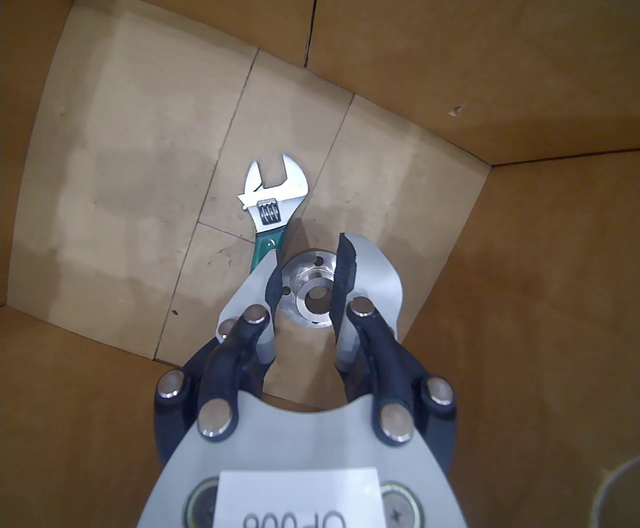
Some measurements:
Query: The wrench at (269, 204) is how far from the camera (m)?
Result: Depth: 0.146 metres.
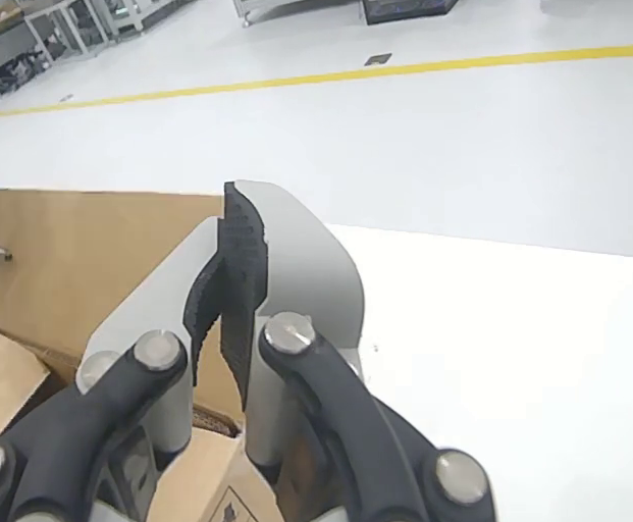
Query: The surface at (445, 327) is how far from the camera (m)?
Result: Depth: 0.454 metres.
